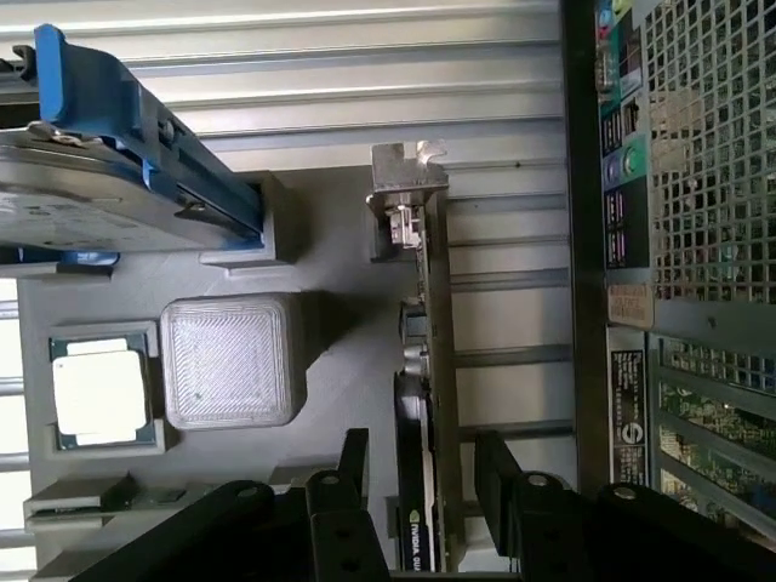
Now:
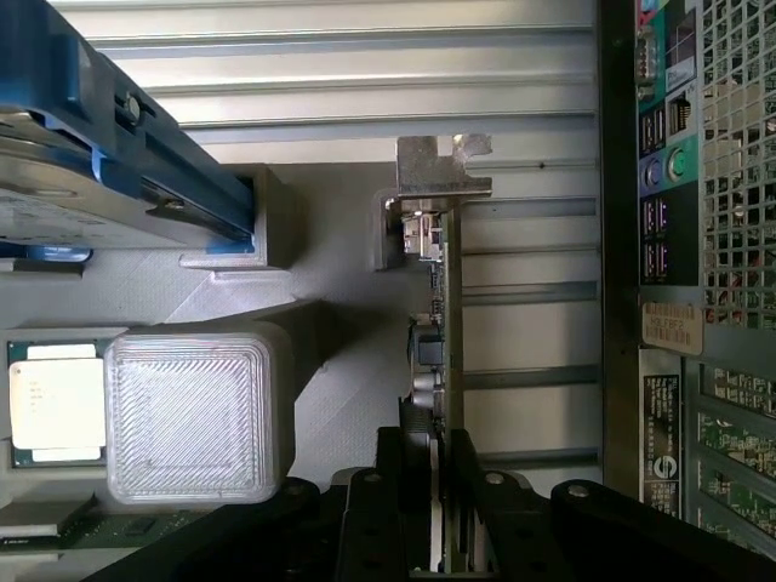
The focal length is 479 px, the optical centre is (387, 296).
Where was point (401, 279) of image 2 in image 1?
[393, 269]
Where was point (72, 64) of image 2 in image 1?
[135, 102]
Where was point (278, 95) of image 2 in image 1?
[279, 108]
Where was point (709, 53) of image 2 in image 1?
[652, 65]
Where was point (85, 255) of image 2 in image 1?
[113, 258]
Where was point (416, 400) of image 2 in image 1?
[407, 369]
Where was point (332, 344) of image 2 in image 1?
[334, 330]
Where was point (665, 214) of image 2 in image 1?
[623, 205]
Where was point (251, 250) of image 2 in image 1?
[261, 246]
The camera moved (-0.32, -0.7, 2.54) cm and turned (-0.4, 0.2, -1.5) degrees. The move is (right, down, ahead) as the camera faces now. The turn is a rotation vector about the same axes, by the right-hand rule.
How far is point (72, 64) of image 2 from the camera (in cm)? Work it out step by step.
Same point in image 1: (135, 102)
Lens distortion: small
Corrected for the turn = (135, 102) rotated by (0.4, -0.2, 1.5) degrees = (137, 91)
Parallax in x = 137 - 72 = 65 px
Pixels from centre = 137 - 387 = -250 px
Depth = (focal length * move right - pixels from centre * move ahead) / parallax = (479 * (-0.32) - (-250) * 2.54) / 65 = (-153.28 - (-635)) / 65 = 481.72 / 65 = 7.4 cm
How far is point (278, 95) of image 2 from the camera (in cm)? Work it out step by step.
Same point in image 1: (279, 108)
Lens distortion: small
Corrected for the turn = (279, 108) rotated by (0.4, -0.2, 1.5) degrees = (282, 101)
Parallax in y = 101 - 95 = 6 px, too small to triangulate
Depth by eye: about 22.0 cm
